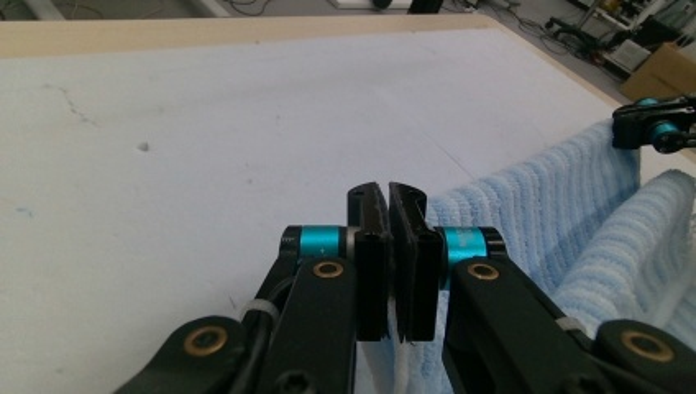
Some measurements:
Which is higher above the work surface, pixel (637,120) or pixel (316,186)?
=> pixel (637,120)
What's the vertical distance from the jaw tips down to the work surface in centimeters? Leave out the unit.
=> 6.9
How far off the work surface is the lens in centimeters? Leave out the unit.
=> 15.2
